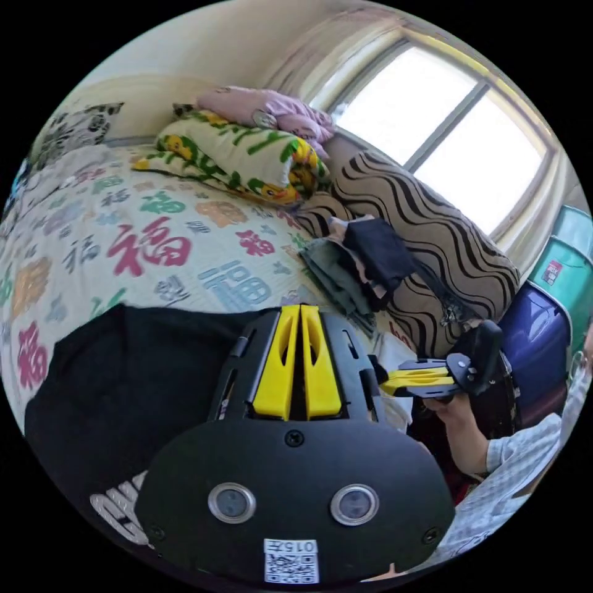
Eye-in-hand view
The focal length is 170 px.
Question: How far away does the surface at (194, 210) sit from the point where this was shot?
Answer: 0.621m.

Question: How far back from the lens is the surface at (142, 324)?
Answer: 0.283m.

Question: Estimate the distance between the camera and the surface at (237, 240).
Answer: 0.653m.

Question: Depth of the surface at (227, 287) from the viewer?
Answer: 0.497m.

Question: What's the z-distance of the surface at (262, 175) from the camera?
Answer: 0.749m.

